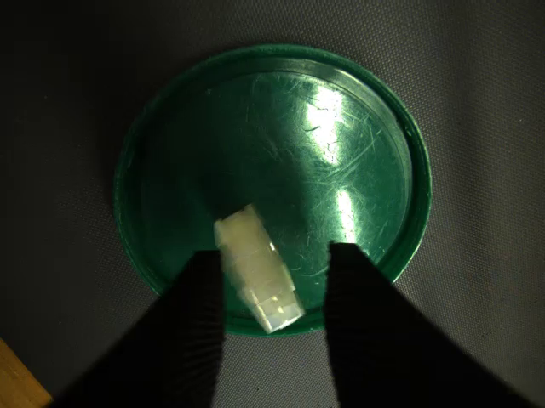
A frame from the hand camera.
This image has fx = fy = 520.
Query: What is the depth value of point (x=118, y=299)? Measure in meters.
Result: Approximately 0.171 meters.
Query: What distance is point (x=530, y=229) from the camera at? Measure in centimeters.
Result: Approximately 16.5 centimeters.
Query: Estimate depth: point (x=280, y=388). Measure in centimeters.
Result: Approximately 18.2 centimeters.
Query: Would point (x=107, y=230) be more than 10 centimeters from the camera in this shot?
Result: Yes.
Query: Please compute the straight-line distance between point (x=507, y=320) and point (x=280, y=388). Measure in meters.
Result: Approximately 0.082 meters.
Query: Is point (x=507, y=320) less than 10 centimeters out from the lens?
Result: No.
